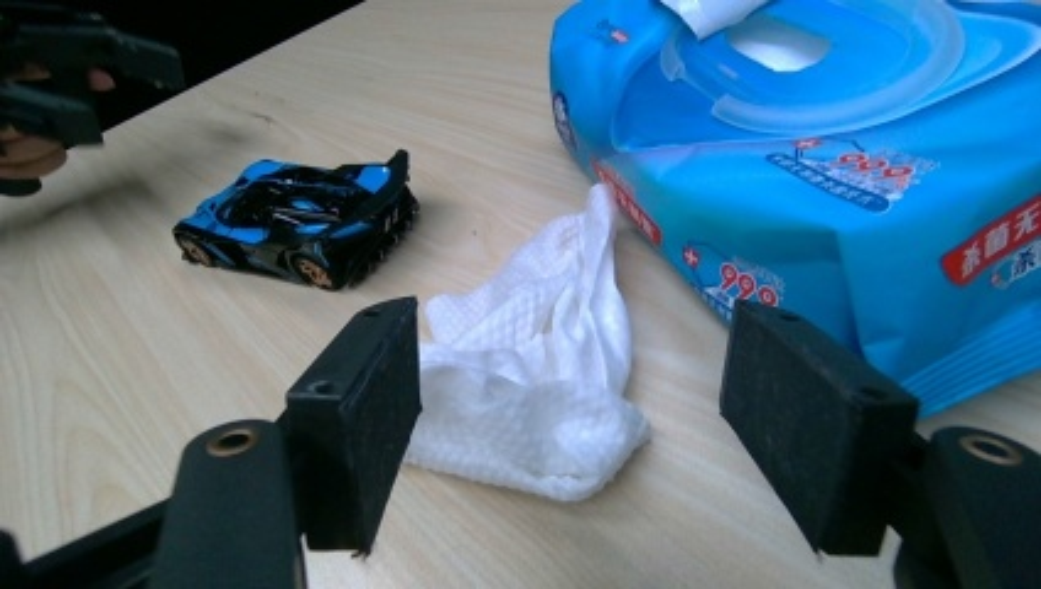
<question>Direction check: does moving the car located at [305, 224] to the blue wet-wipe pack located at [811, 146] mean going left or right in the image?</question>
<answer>Right.</answer>
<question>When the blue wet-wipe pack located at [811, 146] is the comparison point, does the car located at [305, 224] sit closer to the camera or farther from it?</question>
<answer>Farther.</answer>
